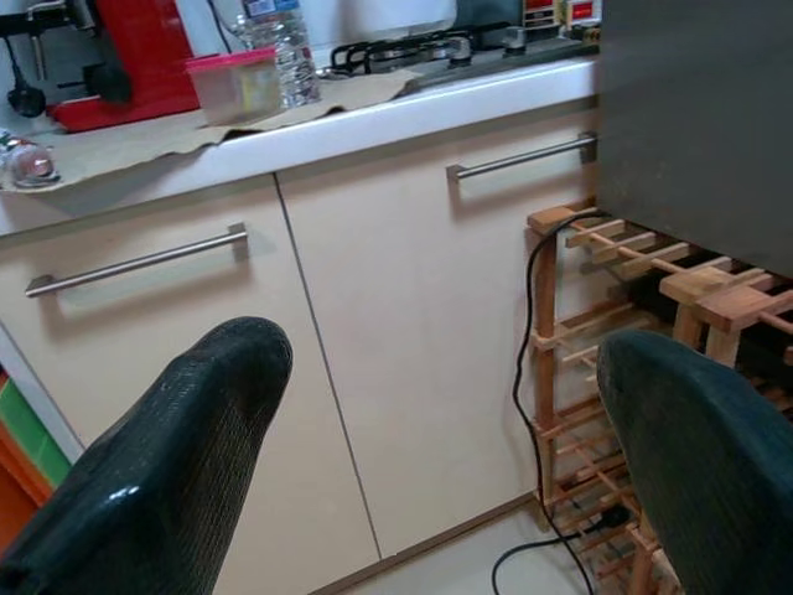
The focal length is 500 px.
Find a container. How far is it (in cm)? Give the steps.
Pixel: (238, 87)
Endpoints: (197, 93), (277, 81)
Apparent size = √((277 − 197)² + (93 − 81)²) = 81 px
Actual size ≈ 8.8 cm
Depth = focal length × actual size ÷ apparent size = 500 × 8.8 ÷ 81 = 54.3 cm
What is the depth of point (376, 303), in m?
0.615
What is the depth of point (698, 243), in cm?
50.7
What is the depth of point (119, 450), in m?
0.060
